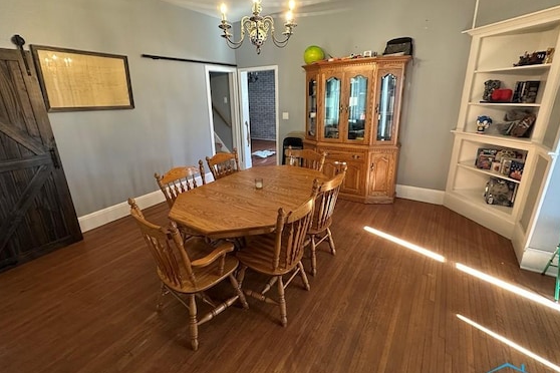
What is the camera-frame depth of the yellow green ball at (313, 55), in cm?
385.2
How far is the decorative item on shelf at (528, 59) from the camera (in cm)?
255.9
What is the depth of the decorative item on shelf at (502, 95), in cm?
283.1
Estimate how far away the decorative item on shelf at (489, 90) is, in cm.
297.3
